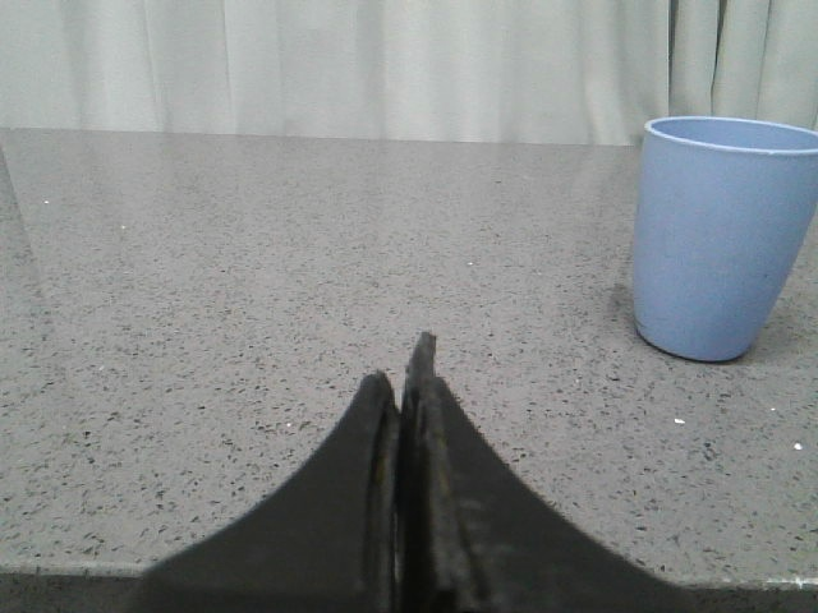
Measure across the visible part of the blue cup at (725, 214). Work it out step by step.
Real size ≈ 12.2 cm
Endpoints: (715, 361), (732, 118)
Apparent size = √((732 − 715)² + (361 − 118)²) = 244 px
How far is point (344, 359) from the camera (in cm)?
29.9
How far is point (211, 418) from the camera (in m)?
0.256
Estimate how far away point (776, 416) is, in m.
0.267
